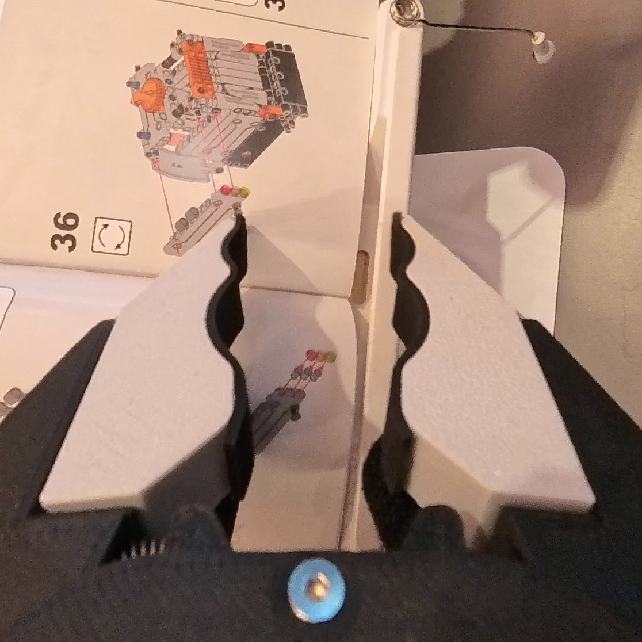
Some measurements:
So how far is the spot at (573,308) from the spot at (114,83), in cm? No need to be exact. 27 cm
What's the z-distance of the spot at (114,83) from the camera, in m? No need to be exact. 0.15 m
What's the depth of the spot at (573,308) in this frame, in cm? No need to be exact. 28 cm
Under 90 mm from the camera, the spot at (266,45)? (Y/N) N
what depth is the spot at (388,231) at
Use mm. 152 mm
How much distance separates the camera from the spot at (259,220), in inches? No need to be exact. 6 in
